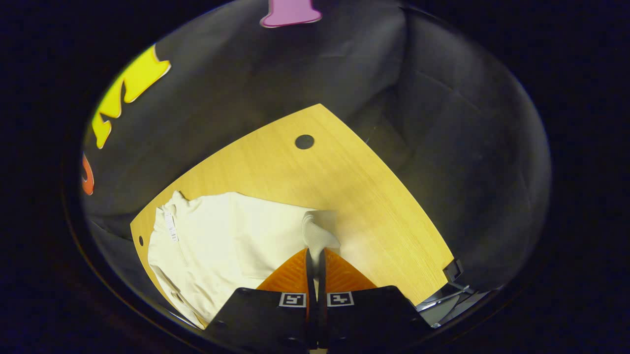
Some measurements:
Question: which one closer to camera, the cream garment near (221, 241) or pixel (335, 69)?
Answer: the cream garment near (221, 241)

